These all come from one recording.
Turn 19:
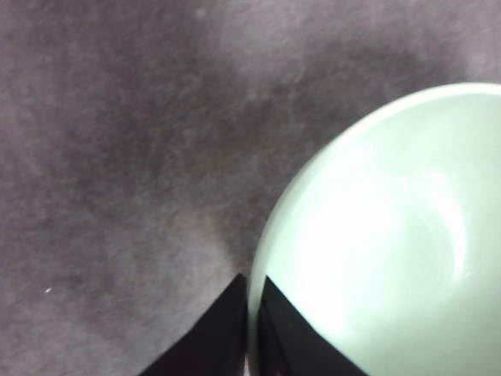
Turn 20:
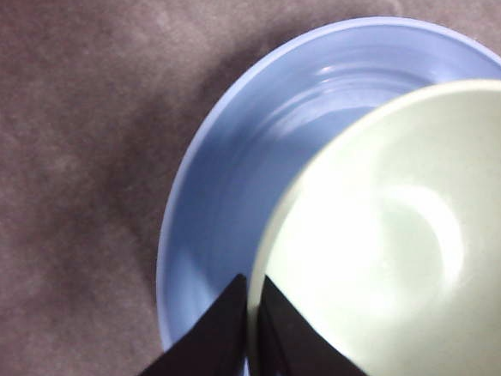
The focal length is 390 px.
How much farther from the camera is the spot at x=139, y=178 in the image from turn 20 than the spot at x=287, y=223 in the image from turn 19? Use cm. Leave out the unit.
2.4
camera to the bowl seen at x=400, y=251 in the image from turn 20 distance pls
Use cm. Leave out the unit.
15.6
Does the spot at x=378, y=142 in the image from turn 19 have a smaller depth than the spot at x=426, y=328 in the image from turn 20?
yes
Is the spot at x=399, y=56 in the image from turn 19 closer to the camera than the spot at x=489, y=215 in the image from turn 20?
no
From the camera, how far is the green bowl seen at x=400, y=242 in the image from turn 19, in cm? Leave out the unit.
15.6
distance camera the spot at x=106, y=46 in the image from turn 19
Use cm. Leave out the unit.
15.0
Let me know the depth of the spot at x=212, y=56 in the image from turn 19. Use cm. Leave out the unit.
15.7
